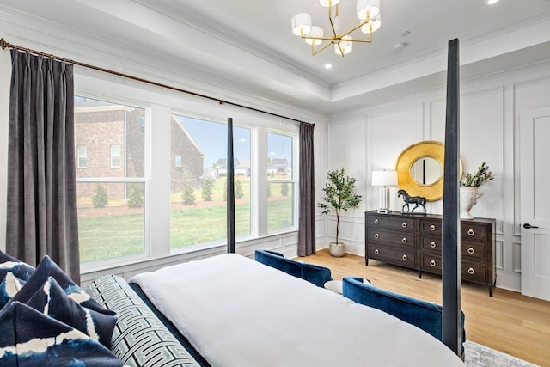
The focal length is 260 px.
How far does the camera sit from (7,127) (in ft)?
7.03

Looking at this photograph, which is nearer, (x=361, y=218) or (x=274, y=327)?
(x=274, y=327)

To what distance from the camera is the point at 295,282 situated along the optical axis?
1738 millimetres

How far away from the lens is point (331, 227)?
528cm

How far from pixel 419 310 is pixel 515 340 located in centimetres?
152

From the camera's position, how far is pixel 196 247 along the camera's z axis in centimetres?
346

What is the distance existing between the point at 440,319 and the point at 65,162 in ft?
9.98

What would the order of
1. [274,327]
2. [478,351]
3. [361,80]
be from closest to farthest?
[274,327]
[478,351]
[361,80]

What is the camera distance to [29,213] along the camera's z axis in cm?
210

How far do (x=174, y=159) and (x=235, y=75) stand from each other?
1333 mm

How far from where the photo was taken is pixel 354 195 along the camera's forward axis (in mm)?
4855

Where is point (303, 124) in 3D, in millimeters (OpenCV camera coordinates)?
(511, -1053, 4688)

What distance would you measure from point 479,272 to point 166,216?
379 centimetres

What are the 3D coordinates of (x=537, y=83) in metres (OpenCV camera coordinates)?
(3.17, -1.20, 3.18)

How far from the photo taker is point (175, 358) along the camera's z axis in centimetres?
90

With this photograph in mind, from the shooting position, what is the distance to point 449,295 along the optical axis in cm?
105

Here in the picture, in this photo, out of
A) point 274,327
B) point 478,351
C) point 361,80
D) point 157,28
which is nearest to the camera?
point 274,327

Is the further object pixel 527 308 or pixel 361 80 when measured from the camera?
pixel 361 80

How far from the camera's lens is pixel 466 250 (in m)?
3.25

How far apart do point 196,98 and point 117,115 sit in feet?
3.09

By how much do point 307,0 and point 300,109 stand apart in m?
2.32

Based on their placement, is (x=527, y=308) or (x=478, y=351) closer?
(x=478, y=351)

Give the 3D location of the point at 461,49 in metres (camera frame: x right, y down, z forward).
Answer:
(2.27, -1.63, 3.21)
